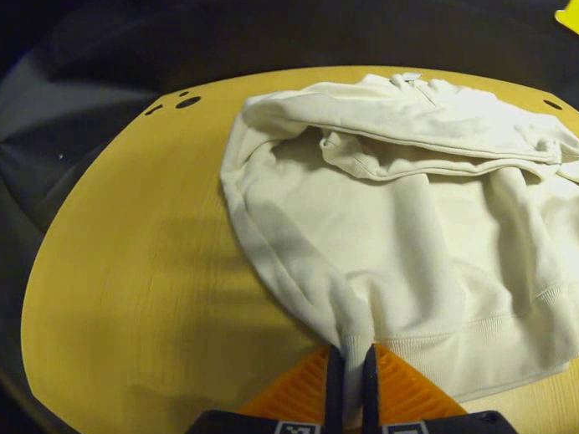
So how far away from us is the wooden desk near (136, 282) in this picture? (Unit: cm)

19.9 centimeters.

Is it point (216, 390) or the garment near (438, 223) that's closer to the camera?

Point (216, 390).

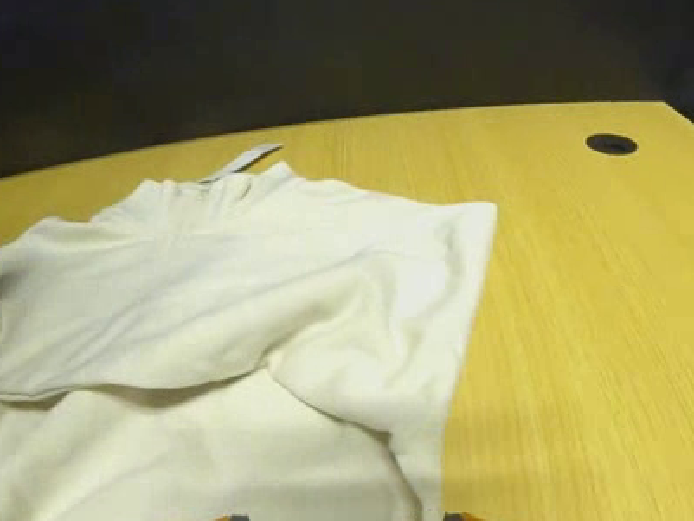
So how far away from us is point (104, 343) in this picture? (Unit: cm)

32.6 centimeters.

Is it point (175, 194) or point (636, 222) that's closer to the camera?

Point (636, 222).

